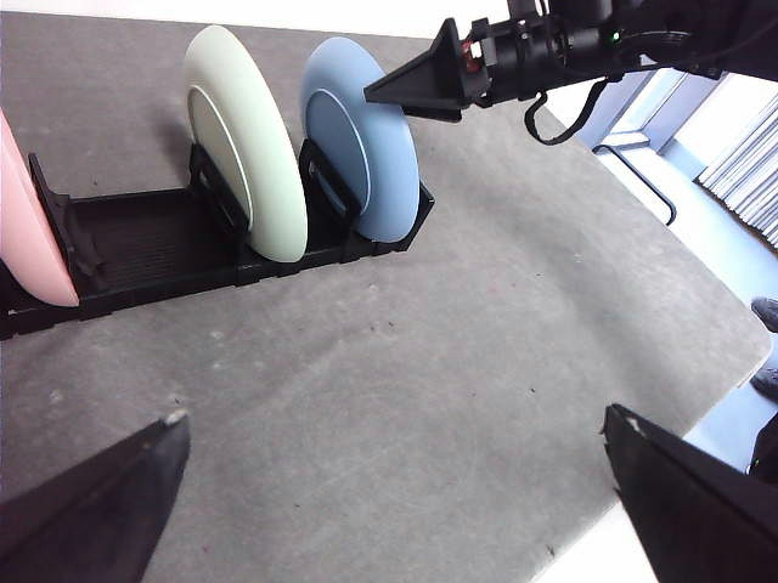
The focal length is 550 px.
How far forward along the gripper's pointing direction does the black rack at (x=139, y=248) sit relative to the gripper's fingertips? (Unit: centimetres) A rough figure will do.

37

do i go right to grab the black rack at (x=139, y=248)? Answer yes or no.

no

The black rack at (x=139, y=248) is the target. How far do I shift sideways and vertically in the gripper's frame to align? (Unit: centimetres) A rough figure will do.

left by 23 and down by 6

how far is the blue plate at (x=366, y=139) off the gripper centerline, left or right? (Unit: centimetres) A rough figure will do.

left by 3

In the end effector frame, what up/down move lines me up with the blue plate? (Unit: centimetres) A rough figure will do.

up by 3

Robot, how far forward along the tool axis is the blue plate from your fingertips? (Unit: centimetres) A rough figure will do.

38

